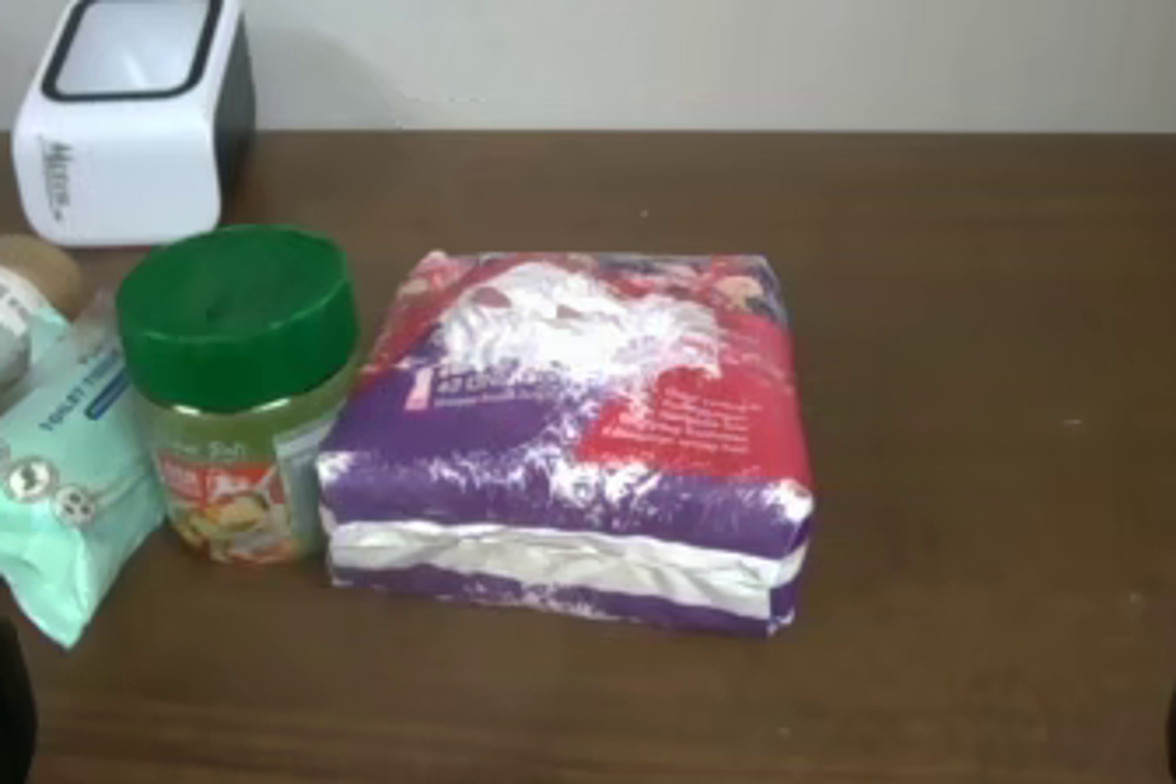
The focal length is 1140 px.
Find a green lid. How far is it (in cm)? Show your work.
Location: (236, 313)
Edges: (122, 341), (352, 295)
Size in pixels = sqrt((352 - 122)^2 + (341 - 295)^2) = 235 px
Actual size: about 6.2 cm
Depth = focal length * actual size / size in pixels = 1140 * 6.2 / 235 = 30.1 cm
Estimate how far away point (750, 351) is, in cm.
33.3
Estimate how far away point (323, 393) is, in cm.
31.8
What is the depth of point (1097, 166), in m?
0.58
